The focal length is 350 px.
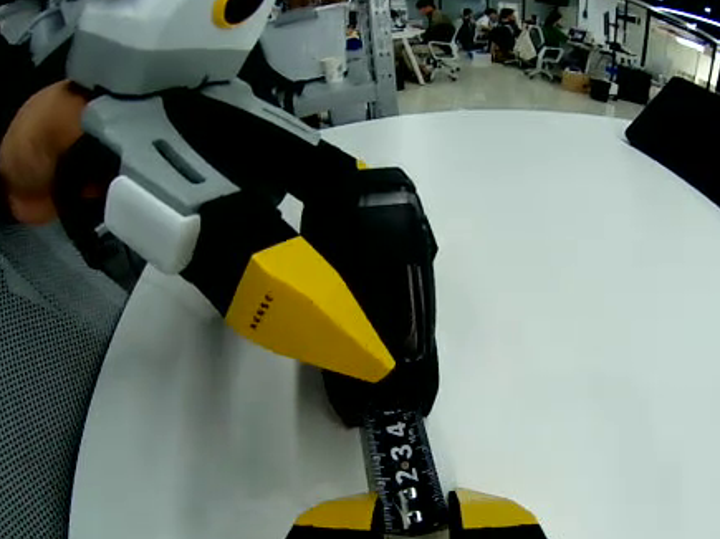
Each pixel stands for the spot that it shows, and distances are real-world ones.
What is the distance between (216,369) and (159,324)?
7.4 centimetres

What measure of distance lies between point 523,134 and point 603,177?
0.120 meters

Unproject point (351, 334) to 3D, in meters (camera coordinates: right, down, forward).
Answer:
(-0.002, 0.018, 0.097)

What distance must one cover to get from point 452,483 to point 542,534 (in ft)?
0.182

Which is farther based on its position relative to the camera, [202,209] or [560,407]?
[560,407]

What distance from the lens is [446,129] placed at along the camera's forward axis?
38.8cm

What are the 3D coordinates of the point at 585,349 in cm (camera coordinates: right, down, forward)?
(11.0, 3.6, 14.4)

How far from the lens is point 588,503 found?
0.296ft

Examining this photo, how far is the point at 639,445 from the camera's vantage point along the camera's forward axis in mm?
100

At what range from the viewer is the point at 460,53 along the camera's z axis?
4.174m

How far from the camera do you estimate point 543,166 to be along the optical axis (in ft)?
0.965

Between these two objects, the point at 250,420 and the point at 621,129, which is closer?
the point at 250,420

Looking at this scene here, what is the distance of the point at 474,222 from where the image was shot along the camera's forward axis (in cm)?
23.4

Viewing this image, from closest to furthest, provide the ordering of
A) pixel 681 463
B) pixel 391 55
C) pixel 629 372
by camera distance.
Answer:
pixel 681 463 → pixel 629 372 → pixel 391 55

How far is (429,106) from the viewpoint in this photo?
2937mm

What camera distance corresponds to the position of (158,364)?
0.614ft

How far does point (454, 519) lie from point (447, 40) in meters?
4.709
